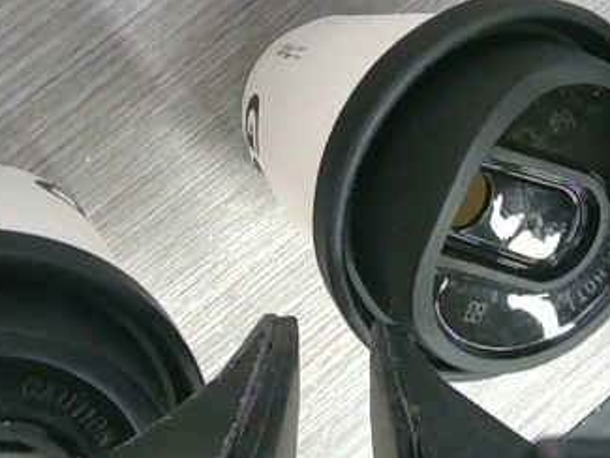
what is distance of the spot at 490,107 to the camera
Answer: Approximately 13.0 centimetres.
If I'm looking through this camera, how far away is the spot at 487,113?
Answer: Its depth is about 13.0 centimetres.
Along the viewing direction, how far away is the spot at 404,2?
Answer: Close to 25.7 centimetres.
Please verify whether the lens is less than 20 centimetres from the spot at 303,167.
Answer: Yes.
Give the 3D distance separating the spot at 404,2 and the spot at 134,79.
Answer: 9.6 centimetres
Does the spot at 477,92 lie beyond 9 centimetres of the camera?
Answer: Yes.
